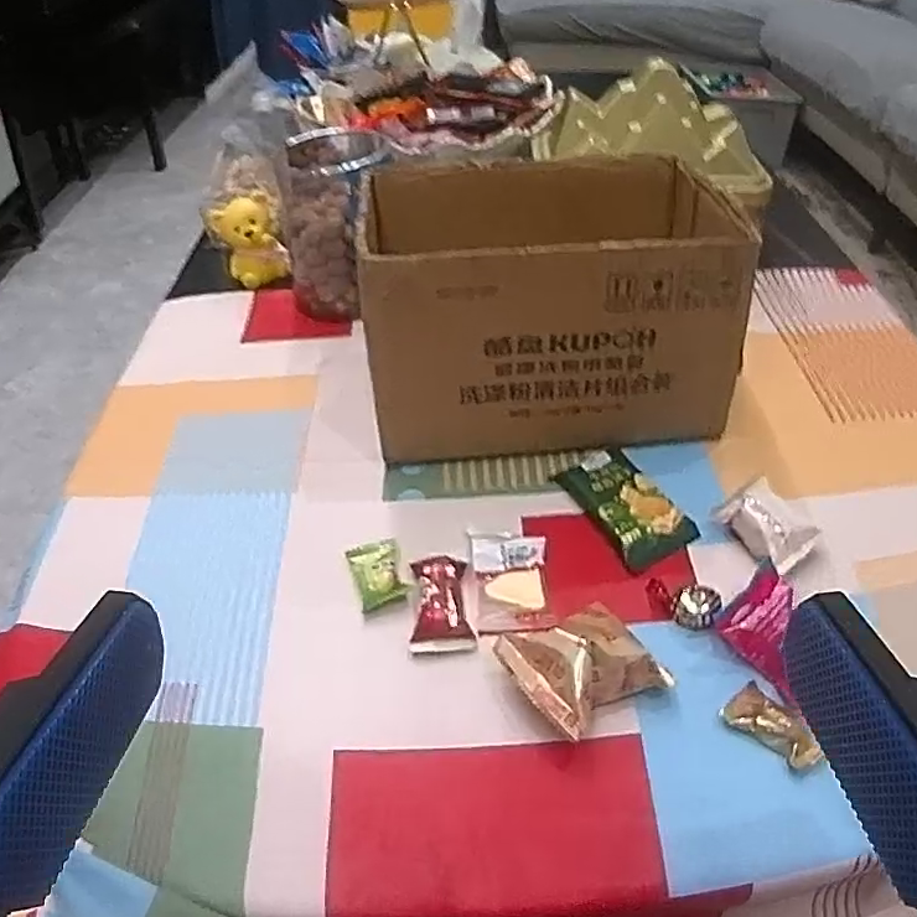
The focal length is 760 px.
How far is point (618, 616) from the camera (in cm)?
40.1
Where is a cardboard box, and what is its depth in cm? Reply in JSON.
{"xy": [540, 302], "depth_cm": 42.8}
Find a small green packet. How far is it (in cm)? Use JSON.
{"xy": [630, 509], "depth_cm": 45.0}
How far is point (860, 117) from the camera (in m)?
1.432
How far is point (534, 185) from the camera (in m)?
0.537
